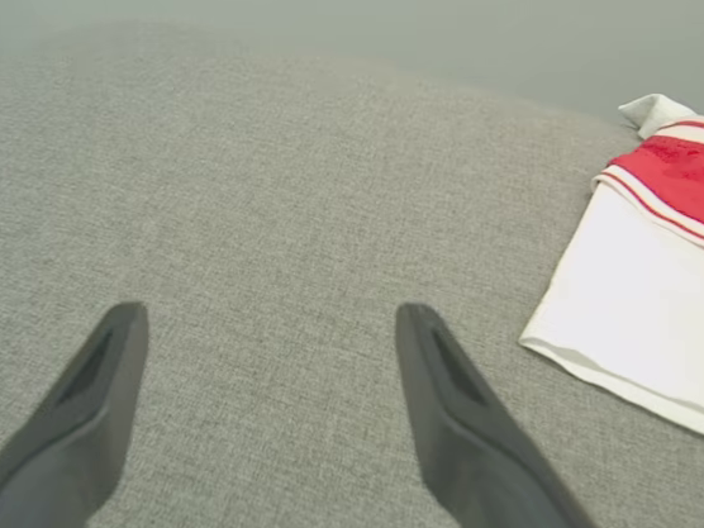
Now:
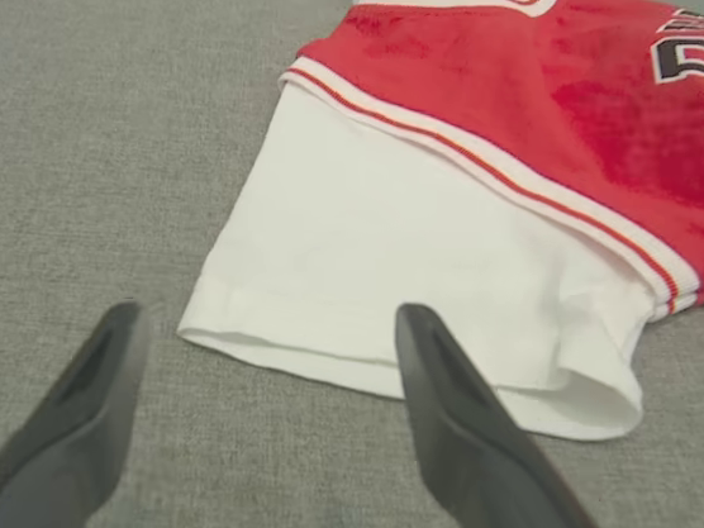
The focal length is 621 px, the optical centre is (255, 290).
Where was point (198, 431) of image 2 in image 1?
[541, 415]
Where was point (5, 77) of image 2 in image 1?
[366, 136]
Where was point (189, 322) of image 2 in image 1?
[531, 333]
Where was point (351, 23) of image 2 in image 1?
[648, 148]
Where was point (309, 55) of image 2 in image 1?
[619, 165]
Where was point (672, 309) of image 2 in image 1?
out of view
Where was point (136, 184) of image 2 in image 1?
[477, 232]
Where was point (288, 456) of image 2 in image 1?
[613, 452]
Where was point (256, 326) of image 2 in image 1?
[587, 353]
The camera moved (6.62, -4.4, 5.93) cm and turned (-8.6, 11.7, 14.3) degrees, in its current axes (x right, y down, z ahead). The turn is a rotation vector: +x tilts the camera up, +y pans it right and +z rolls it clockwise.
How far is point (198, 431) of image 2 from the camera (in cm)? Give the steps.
In image 1: (541, 415)
Lens distortion: small
Corrected for the turn = (541, 415) rotated by (8.6, -11.7, -14.3) degrees = (406, 262)
Disparity in x = 406 - 198 = 208 px
Pixels from centre = 406 - 255 = 151 px
Depth = (focal length * move right - pixels from centre * move ahead) / disparity = (621 * 6.62 - 151 * 5.93) / 208 = (4111.02 - 895.43) / 208 = 3215.59 / 208 = 15.5 cm
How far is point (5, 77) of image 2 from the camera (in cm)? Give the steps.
In image 1: (366, 136)
Lens distortion: small
Corrected for the turn = (366, 136) rotated by (8.6, -11.7, -14.3) degrees = (186, 27)
Disparity in x = 186 - 5 = 181 px
Pixels from centre = 186 - 255 = -69 px
Depth = (focal length * move right - pixels from centre * move ahead) / disparity = (621 * 6.62 - (-69) * 5.93) / 181 = (4111.02 - (-409.17)) / 181 = 4520.19 / 181 = 25.0 cm
